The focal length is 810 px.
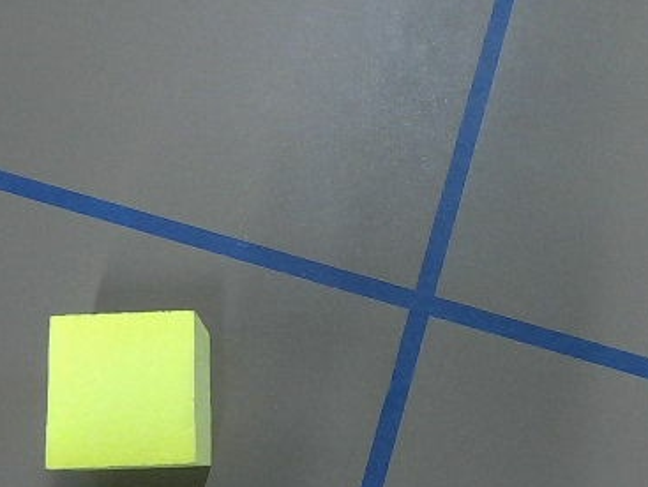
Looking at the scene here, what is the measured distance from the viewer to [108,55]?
1.420 feet

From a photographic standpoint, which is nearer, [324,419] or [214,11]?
[324,419]

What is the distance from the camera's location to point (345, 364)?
39.1cm

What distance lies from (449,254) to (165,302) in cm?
14.3

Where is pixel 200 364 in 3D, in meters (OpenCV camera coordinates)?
(-0.053, 0.052, 0.347)

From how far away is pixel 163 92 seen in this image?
1.403 ft

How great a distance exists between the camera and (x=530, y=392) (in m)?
0.390

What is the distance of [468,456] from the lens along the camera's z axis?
38.1 cm

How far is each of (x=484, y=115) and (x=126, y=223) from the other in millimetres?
193

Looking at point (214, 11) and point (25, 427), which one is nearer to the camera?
point (25, 427)

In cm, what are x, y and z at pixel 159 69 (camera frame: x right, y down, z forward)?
(-8.7, -9.2, 43.1)

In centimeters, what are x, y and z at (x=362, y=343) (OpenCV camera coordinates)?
(1.9, 4.8, 39.4)

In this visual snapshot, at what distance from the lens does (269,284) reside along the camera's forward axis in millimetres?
401

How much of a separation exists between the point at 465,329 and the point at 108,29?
0.245 meters

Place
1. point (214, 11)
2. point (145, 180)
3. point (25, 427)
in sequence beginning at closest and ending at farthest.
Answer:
point (25, 427) → point (145, 180) → point (214, 11)

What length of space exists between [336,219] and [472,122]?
89 mm

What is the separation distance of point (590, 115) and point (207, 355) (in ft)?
0.766

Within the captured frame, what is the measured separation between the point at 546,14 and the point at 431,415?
0.738 feet

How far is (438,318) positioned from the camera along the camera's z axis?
399 millimetres

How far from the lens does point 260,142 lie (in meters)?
0.421

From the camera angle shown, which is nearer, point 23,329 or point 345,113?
point 23,329

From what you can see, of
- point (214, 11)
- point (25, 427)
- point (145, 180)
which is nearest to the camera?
point (25, 427)

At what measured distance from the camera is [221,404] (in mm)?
384
